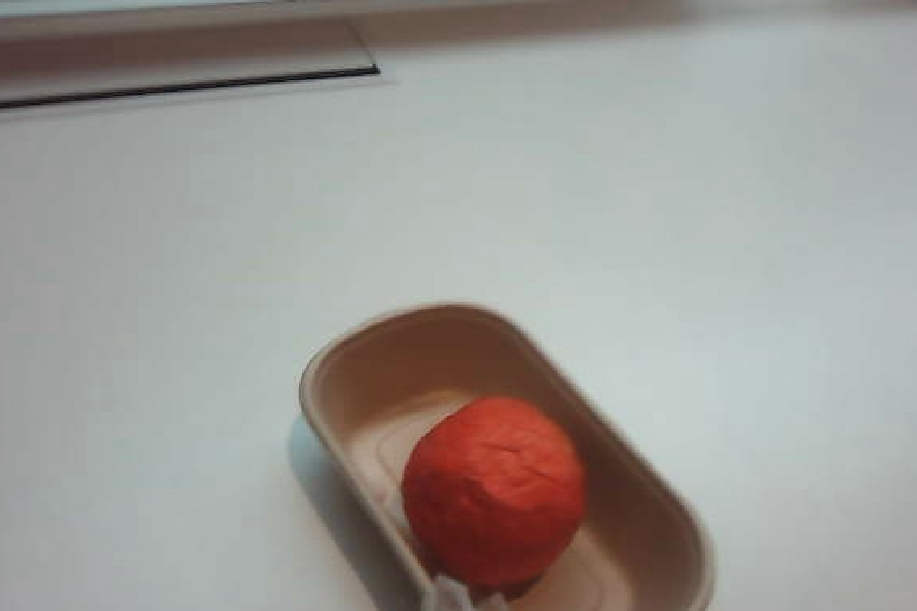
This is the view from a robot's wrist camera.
**Could you figure out which of the beige moulded-pulp lunchbox and the wrinkled reddish-orange fruit is farther away?**
The beige moulded-pulp lunchbox is more distant.

**130 mm: is the wrinkled reddish-orange fruit wider than that?**
no

